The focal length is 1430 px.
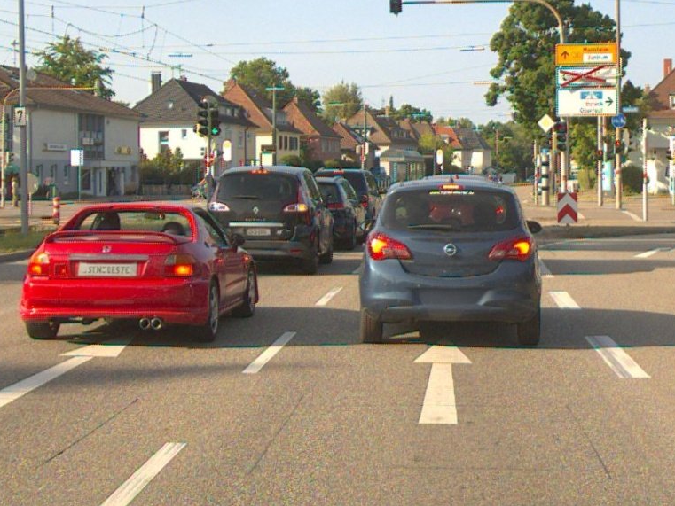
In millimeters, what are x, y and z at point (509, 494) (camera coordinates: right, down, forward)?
(839, 1120, 6998)

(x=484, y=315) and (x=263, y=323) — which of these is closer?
(x=484, y=315)

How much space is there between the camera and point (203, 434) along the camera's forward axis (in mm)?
8576

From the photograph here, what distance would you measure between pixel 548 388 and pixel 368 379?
1411 mm

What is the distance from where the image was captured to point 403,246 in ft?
42.2

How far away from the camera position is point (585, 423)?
902 cm

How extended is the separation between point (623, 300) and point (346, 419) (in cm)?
943

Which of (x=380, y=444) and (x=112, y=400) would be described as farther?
(x=112, y=400)

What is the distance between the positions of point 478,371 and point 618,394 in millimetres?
1434

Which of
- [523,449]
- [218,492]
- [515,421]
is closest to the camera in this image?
[218,492]

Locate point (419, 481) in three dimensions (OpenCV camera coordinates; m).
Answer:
(0.42, 1.12, 7.41)

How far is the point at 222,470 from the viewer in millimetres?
7577

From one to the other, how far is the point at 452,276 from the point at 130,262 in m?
2.84

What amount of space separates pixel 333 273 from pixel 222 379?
39.0ft

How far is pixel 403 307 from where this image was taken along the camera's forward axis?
42.2ft

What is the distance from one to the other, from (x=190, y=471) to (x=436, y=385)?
348 cm

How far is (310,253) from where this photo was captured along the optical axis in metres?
22.5

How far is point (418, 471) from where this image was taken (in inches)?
294

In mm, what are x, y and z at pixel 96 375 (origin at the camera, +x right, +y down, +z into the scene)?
(-1807, 876, 11027)

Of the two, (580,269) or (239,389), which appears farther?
(580,269)

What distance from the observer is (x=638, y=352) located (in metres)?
12.7

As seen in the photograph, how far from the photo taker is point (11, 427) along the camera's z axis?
8728 mm

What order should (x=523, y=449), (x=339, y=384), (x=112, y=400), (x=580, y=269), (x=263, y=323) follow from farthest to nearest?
(x=580, y=269)
(x=263, y=323)
(x=339, y=384)
(x=112, y=400)
(x=523, y=449)
